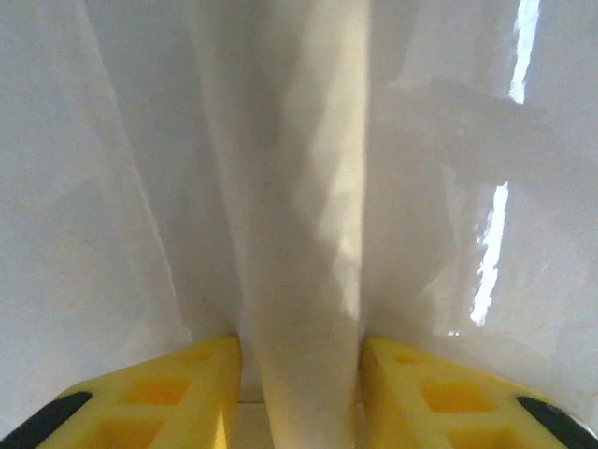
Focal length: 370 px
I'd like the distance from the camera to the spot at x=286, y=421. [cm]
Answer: 8.1 cm or so.
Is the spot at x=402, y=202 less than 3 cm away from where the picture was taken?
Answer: nope
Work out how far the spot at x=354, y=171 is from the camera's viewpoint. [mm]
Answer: 60 mm, roughly.
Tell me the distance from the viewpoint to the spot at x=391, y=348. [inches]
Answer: 3.0 in from the camera.
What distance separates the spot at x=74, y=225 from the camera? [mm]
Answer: Approximately 74 mm.
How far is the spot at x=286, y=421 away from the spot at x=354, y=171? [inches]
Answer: approx 2.3 in
